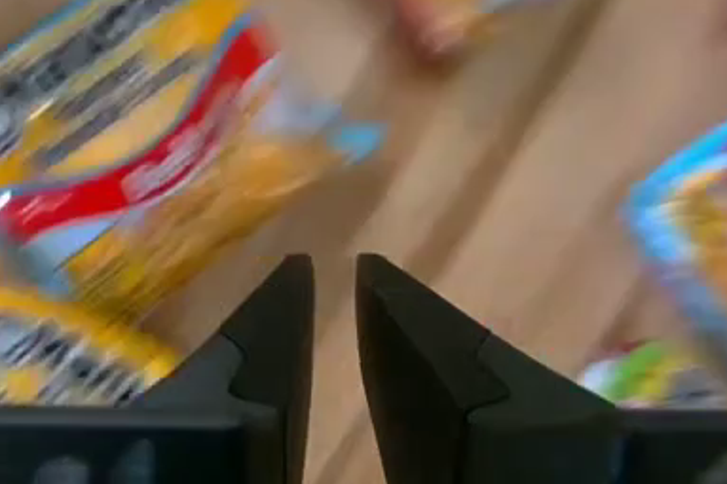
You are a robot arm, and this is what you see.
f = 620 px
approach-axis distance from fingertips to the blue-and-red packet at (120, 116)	0.11 meters
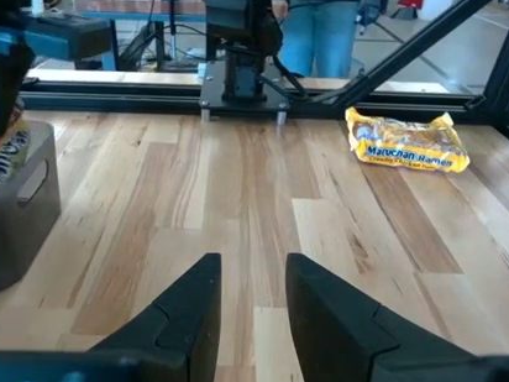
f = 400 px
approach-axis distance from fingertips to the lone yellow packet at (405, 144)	0.35 meters
